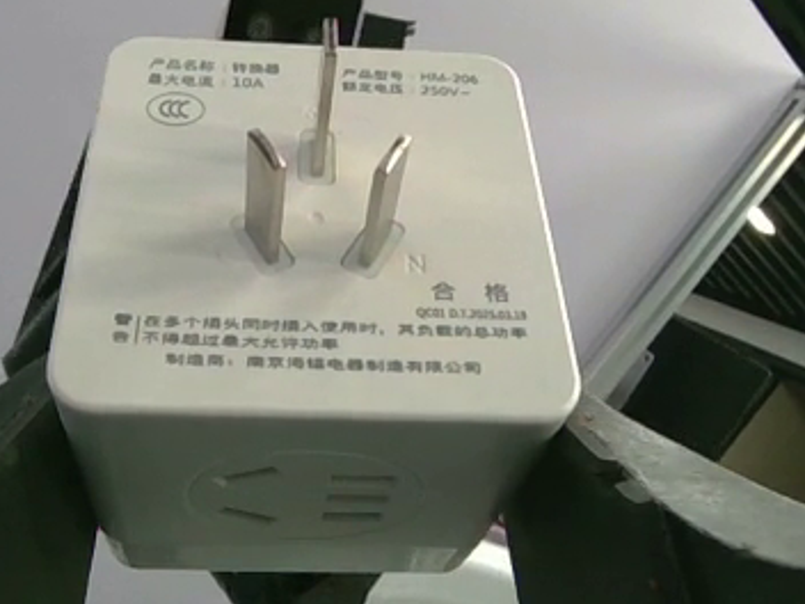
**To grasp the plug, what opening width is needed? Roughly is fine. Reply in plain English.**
Probably around 60 mm.

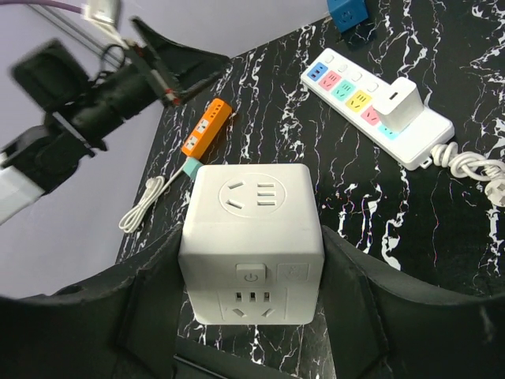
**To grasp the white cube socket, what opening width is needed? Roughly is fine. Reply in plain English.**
Probably around 56 mm.

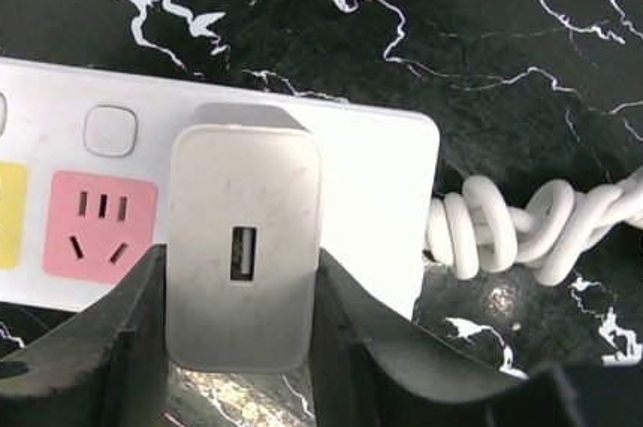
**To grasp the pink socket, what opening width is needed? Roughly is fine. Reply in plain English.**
Probably around 33 mm.

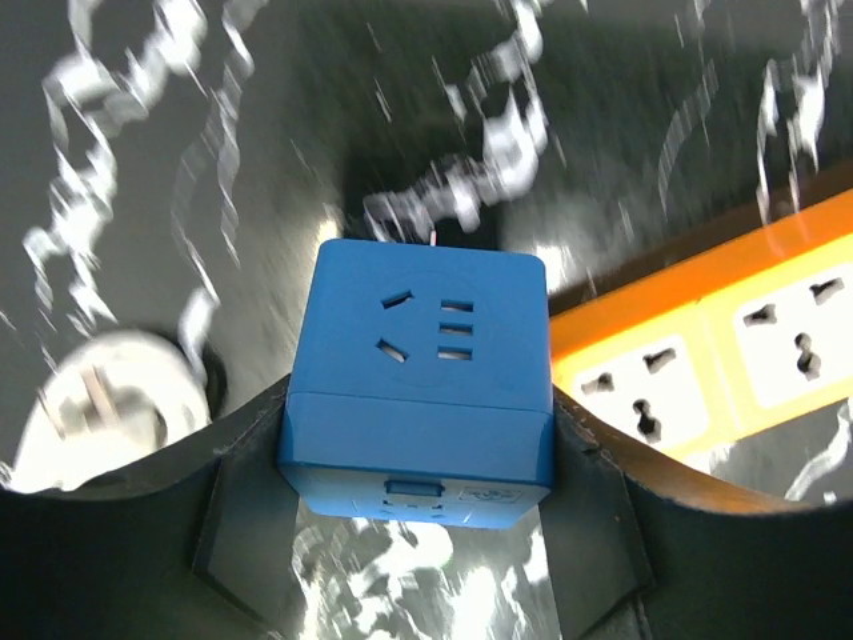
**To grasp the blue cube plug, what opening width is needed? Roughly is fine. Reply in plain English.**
Probably around 58 mm.

